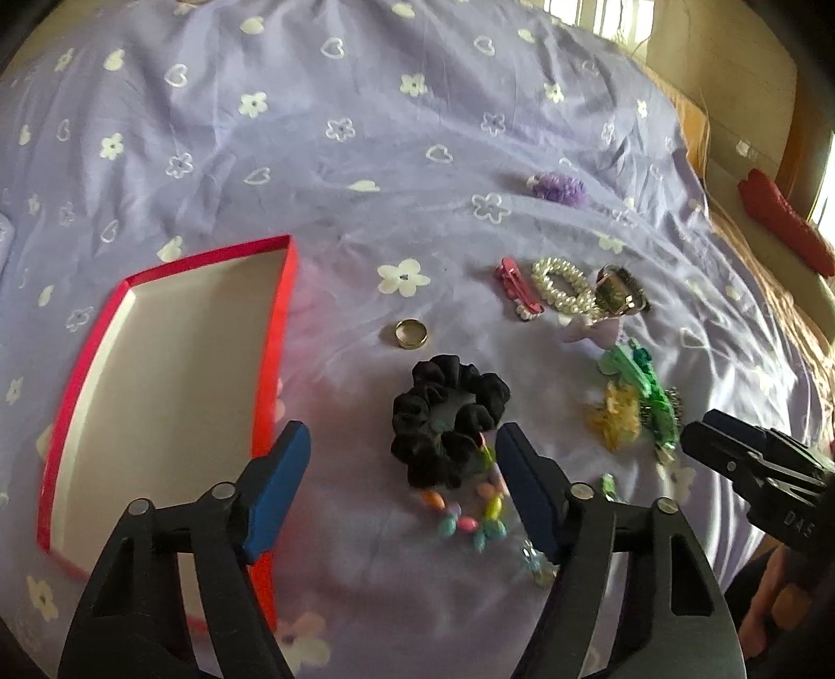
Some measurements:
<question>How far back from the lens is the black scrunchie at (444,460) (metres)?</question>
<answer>Roughly 0.14 metres.</answer>
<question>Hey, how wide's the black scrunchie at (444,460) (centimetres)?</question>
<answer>Roughly 5 centimetres.</answer>
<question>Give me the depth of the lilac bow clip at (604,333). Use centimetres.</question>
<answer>Roughly 19 centimetres.</answer>
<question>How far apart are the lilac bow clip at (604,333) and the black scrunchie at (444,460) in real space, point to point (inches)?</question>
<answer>Roughly 6 inches.</answer>
